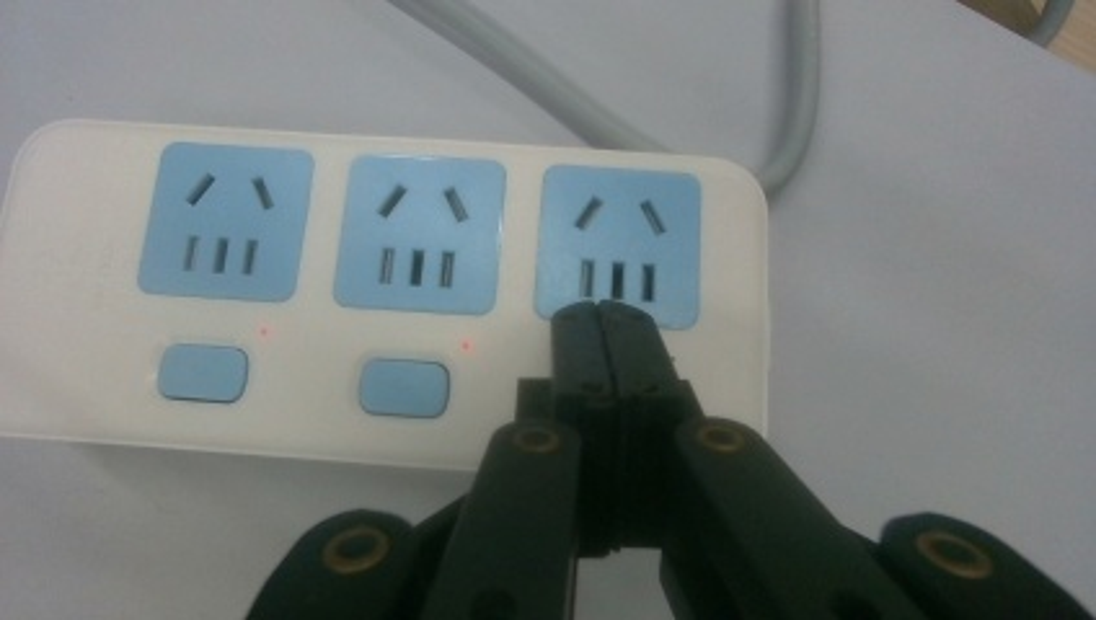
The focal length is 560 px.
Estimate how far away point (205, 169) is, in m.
0.123
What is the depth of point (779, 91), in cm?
16.0
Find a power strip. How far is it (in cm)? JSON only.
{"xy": [283, 293], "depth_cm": 11.9}
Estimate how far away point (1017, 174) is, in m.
0.157
